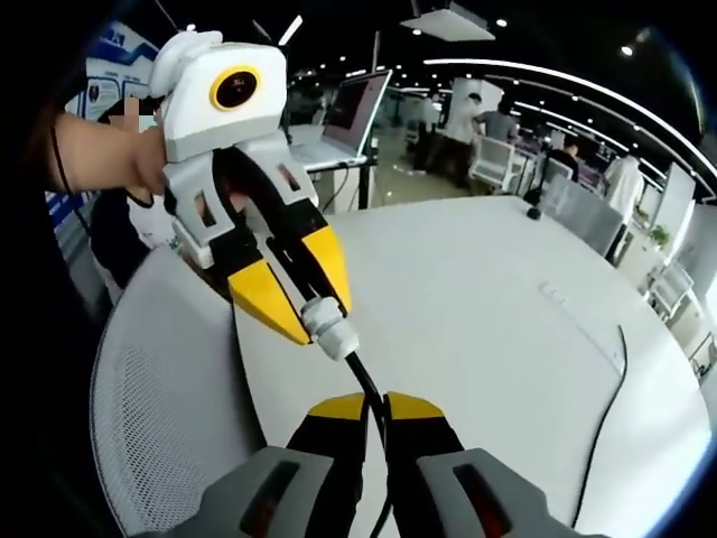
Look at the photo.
Straight-line distance, the gland near (332,326) to the spot at (383,140) in cm? -> 505.8 centimeters.
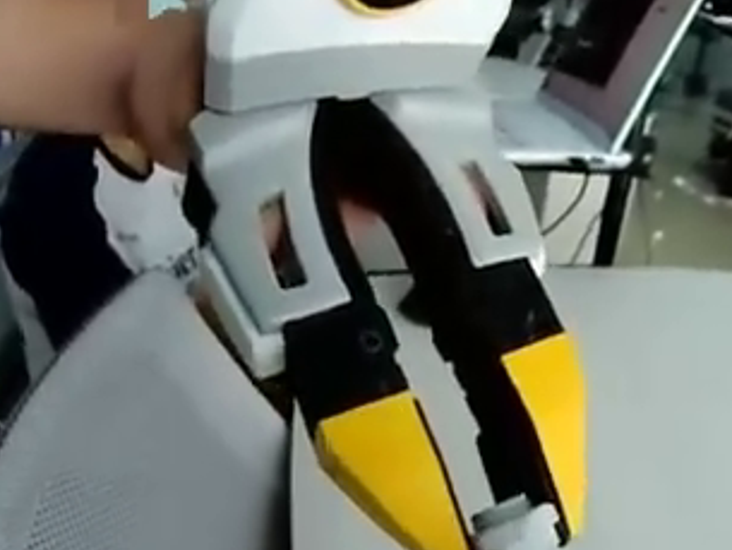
Straight-line distance, the spot at (265,217) to the spot at (402,476) in cm? -> 6.6 centimeters.
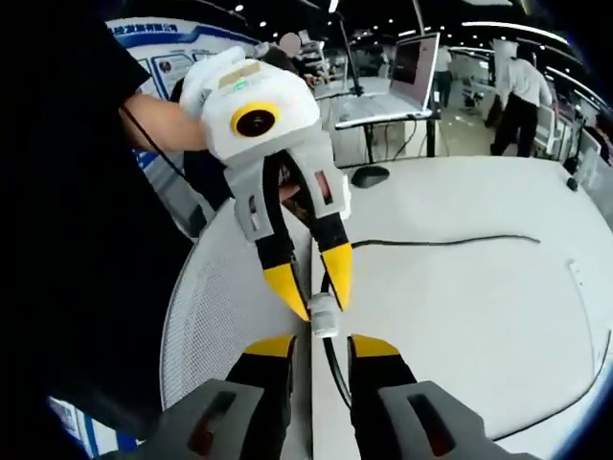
Straight-line distance, the gland near (324,312) to the spot at (339,135) in cm? -> 181.0 centimeters.
